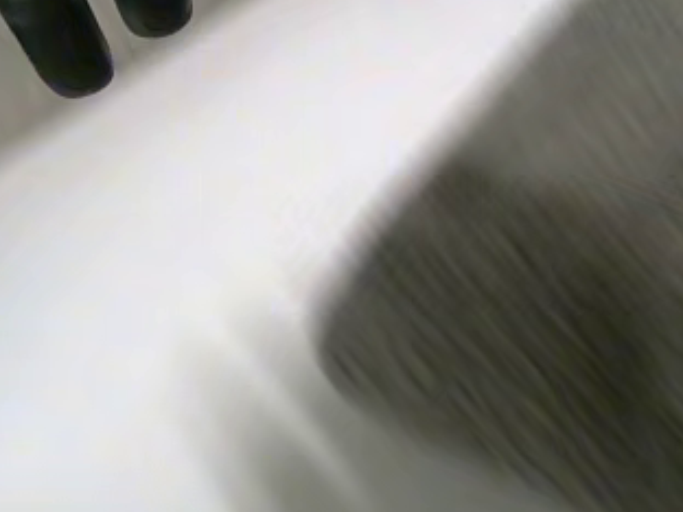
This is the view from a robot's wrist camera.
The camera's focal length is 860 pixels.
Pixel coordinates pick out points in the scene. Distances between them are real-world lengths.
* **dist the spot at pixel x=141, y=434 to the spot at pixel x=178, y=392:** 1.9 cm
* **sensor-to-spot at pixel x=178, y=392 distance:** 30.0 cm
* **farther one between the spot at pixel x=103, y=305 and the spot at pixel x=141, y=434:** the spot at pixel x=103, y=305
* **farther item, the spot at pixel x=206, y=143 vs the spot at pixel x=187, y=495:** the spot at pixel x=206, y=143
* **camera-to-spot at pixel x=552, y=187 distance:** 29.4 cm
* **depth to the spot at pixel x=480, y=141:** 33.7 cm
